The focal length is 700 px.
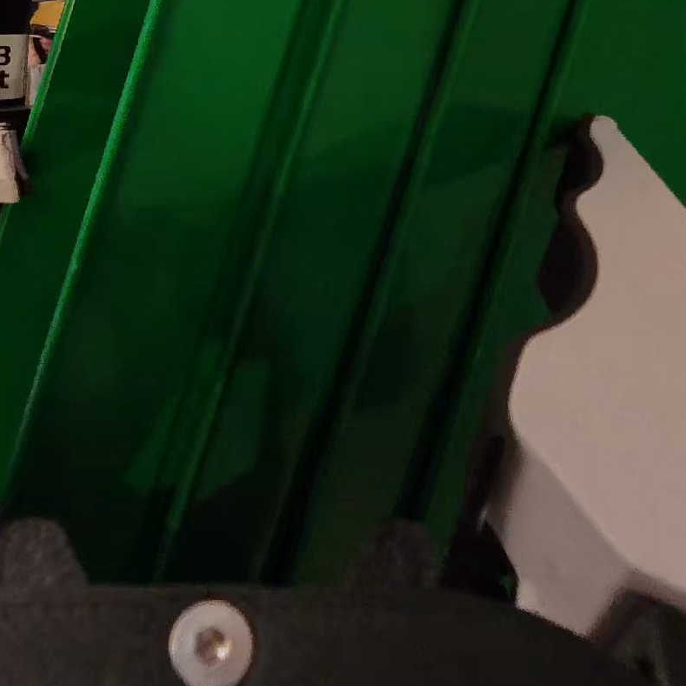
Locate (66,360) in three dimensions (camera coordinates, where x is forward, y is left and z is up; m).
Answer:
(0.101, 0.041, -0.002)

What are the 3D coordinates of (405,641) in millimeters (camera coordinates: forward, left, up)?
(58, -3, -20)

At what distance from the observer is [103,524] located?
0.12 metres

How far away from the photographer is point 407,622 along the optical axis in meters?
0.06

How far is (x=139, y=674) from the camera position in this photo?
5.4 centimetres

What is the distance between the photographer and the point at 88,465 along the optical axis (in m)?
0.11

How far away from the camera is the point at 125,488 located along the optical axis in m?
0.11

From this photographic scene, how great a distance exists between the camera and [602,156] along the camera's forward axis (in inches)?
4.54

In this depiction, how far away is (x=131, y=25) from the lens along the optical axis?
0.566 ft

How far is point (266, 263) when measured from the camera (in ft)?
0.37

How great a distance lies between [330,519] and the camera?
5.44 inches
